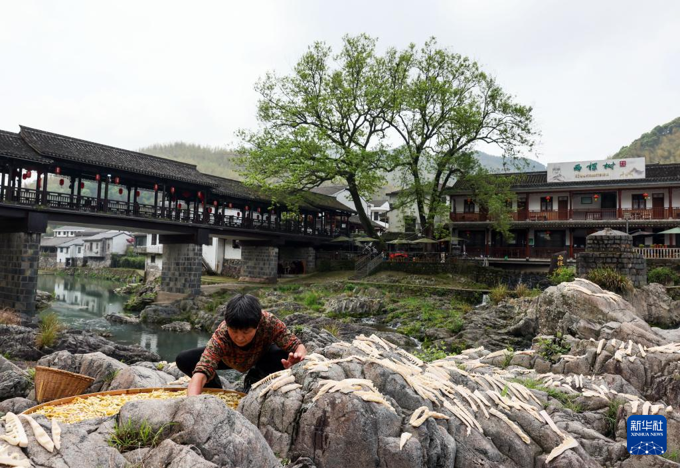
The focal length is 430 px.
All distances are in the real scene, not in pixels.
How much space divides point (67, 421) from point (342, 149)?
27200 millimetres

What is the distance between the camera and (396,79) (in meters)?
29.7

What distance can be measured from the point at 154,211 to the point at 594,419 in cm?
2455

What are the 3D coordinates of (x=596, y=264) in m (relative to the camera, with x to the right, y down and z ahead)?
(9.65, 1.15, 16.30)

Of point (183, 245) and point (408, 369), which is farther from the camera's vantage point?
point (183, 245)

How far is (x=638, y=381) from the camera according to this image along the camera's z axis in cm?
815

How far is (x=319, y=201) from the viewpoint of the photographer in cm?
3909

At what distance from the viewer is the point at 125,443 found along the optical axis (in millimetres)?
2914

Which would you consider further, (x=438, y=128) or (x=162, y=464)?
(x=438, y=128)

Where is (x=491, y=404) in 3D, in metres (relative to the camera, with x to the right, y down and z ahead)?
(1.65, 1.86, 4.72)

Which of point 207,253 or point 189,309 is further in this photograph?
point 207,253

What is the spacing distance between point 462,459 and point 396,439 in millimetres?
757

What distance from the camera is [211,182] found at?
94.7 feet

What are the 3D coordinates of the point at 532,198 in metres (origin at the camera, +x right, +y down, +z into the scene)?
(14.62, -2.72, 32.84)

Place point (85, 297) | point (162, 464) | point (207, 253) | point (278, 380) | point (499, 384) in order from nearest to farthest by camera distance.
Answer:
point (162, 464) → point (278, 380) → point (499, 384) → point (85, 297) → point (207, 253)

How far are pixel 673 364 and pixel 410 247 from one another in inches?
1211

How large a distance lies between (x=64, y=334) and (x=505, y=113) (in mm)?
27113

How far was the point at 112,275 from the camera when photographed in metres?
50.1

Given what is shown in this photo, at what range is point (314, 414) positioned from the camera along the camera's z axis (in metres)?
3.57

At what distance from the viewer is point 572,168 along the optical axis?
31781 millimetres

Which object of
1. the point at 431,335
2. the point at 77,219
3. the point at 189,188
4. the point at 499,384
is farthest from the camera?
the point at 189,188

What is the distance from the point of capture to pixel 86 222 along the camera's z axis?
75.3ft

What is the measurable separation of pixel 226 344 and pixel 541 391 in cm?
483
